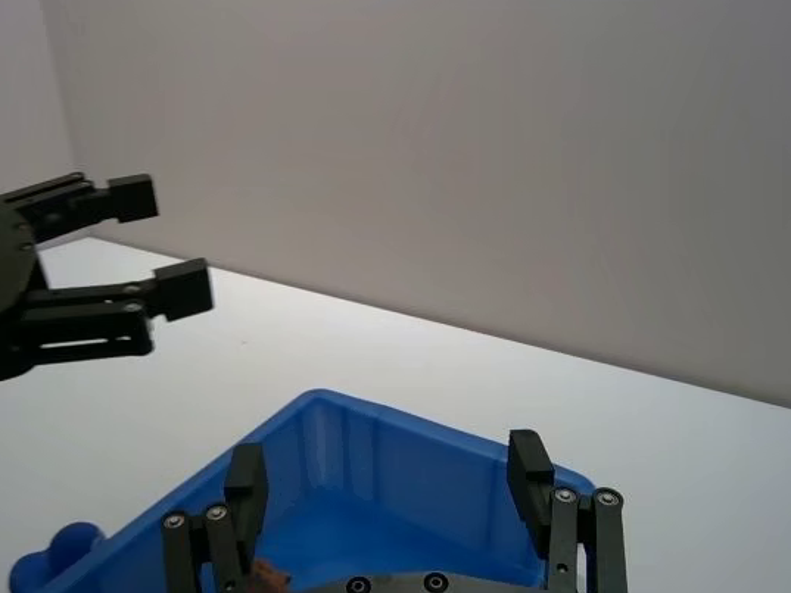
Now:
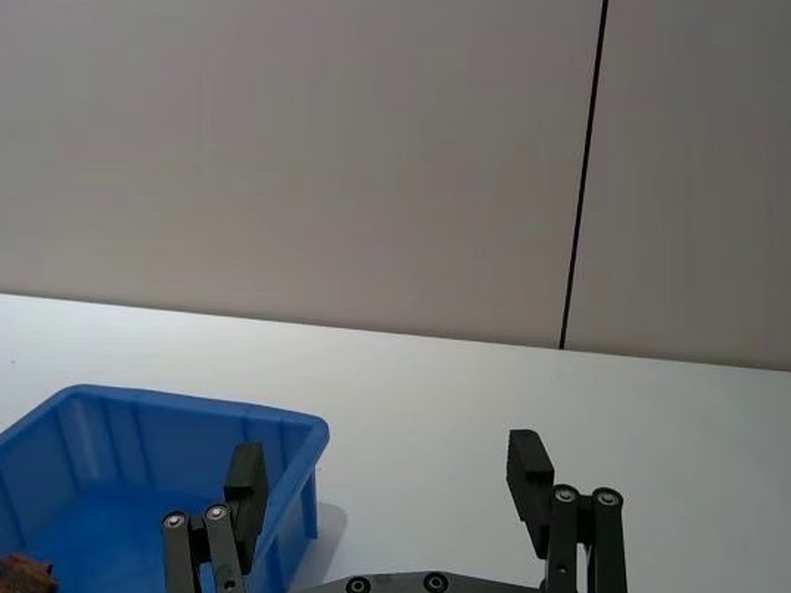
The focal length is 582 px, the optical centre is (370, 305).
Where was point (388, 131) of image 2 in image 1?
[666, 143]
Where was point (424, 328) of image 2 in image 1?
[671, 370]
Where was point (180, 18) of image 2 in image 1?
[444, 13]
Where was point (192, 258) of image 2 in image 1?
[418, 260]
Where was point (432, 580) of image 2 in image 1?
on the gripper
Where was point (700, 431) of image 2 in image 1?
out of view
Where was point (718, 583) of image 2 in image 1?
out of view
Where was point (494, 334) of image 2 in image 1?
[763, 391]
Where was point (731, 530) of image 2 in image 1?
out of view
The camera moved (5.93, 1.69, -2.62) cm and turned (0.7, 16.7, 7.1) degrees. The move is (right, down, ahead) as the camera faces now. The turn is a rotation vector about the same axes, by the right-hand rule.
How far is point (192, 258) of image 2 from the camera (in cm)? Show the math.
In image 1: (418, 260)
Lens distortion: small
Without the rotation = (418, 260) rotated by (-0.7, -16.7, -7.1) degrees = (241, 271)
Shift in x = 241 - 192 = 49 px
Pixels from centre = 241 - 370 = -129 px
Depth = (focal length * move right - pixels from centre * move ahead) / shift = (582 * 5.93 - (-129) * (-2.62)) / 49 = (3451.26 - 337.98) / 49 = 3113.28 / 49 = 63.5 cm
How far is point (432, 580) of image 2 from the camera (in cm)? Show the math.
In image 1: it moves with the camera, so can't triangulate
Depth: about 11.9 cm
